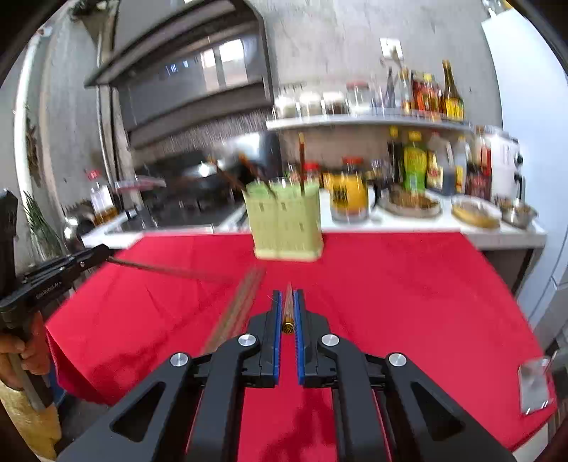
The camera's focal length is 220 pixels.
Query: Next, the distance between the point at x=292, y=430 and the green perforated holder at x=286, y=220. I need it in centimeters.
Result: 33.3 cm
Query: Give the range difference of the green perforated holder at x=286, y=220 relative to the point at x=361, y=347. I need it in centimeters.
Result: 16.7 cm
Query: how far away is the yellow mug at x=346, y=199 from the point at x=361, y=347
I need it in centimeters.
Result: 36.6 cm
